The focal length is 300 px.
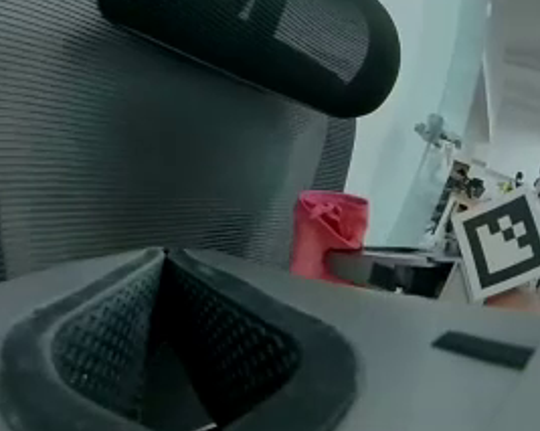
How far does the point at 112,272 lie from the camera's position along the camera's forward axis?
0.09m

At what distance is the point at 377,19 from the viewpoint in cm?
31.6

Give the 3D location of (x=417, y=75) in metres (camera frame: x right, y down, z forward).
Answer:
(0.491, -0.396, 0.919)

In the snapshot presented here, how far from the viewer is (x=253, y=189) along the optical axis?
32.5 centimetres

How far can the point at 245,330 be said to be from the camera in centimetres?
8.5

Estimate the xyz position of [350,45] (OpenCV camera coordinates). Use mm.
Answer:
(101, -178, 315)

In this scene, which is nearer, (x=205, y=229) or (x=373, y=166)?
(x=205, y=229)

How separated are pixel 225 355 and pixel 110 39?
0.19 meters

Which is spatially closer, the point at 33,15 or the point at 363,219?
the point at 33,15

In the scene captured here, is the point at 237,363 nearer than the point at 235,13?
Yes

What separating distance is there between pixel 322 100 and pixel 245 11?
0.15 m

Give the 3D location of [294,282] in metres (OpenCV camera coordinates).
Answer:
(0.008, 0.020, 0.101)

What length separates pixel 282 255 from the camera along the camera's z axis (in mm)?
419

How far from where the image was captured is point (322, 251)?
1.040 feet

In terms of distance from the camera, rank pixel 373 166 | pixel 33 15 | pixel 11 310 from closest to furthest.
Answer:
1. pixel 11 310
2. pixel 33 15
3. pixel 373 166

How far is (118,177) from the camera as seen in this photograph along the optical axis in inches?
7.96

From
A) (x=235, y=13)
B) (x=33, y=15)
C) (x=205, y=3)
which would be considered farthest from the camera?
(x=235, y=13)

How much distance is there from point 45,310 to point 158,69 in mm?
187

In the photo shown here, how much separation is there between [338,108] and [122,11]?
280 mm

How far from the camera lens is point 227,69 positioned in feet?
0.79

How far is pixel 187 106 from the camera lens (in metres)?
0.23

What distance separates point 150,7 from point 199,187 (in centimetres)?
15.9
